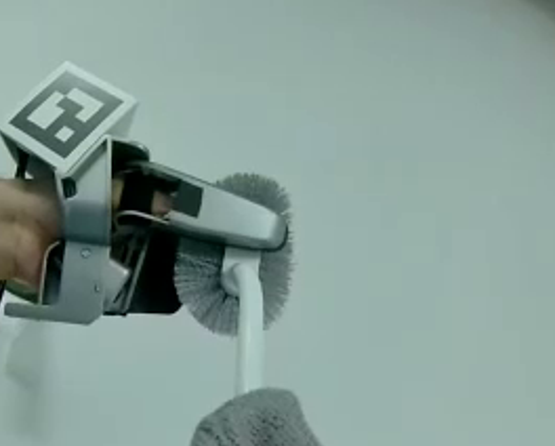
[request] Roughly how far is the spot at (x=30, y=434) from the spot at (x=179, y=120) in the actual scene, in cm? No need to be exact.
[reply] 86
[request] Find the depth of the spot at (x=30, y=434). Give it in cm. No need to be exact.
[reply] 53
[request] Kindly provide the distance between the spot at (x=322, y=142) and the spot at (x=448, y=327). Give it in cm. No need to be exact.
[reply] 46
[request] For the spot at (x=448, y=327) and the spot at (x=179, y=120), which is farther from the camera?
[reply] spot at (x=179, y=120)
